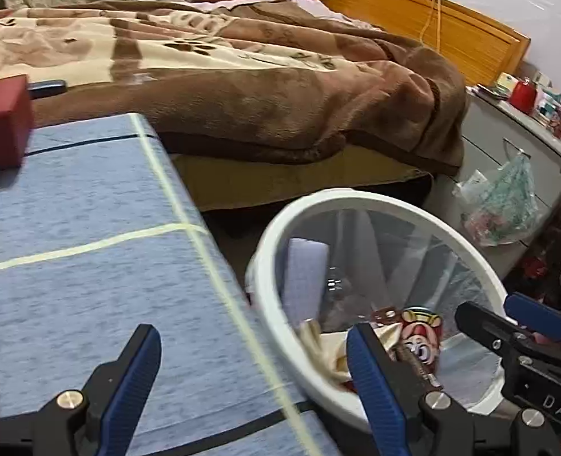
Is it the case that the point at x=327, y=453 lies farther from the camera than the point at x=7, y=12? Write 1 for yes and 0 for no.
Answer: 0
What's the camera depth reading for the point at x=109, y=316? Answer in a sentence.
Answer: The point at x=109, y=316 sits 19.0 centimetres from the camera.
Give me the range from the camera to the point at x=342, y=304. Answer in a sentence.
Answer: As far as I can tell, the point at x=342, y=304 is 30.8 centimetres from the camera.
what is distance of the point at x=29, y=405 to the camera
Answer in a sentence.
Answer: The distance between the camera and the point at x=29, y=405 comes out to 13.3 centimetres.
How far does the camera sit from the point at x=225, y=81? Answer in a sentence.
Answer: From the lens, the point at x=225, y=81 is about 61.8 centimetres away.
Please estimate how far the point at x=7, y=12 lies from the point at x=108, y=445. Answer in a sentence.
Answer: The straight-line distance between the point at x=7, y=12 and the point at x=108, y=445 is 178.5 centimetres.
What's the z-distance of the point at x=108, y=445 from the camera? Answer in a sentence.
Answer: Measured from the camera, the point at x=108, y=445 is 6.2 centimetres away.
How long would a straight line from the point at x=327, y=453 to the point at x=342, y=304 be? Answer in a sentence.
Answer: As the crow flies, the point at x=327, y=453 to the point at x=342, y=304 is 16.0 centimetres.
